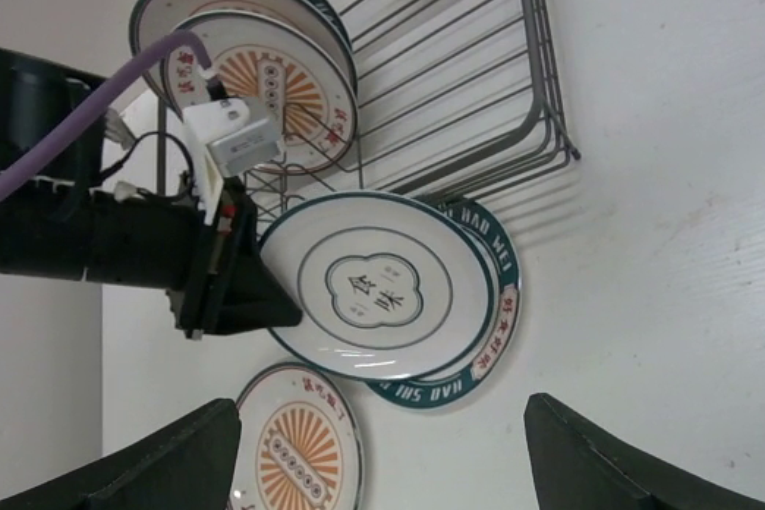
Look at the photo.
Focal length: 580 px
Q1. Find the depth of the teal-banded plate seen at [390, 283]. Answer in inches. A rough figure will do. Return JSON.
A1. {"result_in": 17}

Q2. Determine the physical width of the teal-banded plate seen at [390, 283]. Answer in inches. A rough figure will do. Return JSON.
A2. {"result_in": 6}

